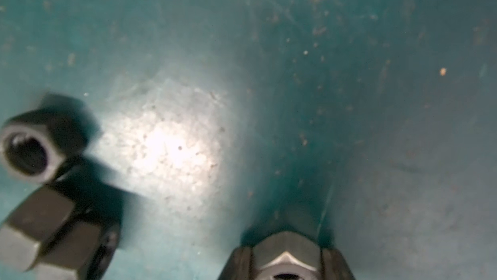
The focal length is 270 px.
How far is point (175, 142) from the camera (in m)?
0.084
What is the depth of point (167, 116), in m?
0.082
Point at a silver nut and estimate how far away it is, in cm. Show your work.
Location: (70, 269)
Edges: (56, 241), (100, 279)
Size in pixels = √((100 − 56)² + (279 − 241)²) = 58 px
True size ≈ 1.7 cm
Distance = focal length × true size ÷ size in pixels = 270 × 1.7 ÷ 58 = 7.9 cm
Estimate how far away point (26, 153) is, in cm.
7.9
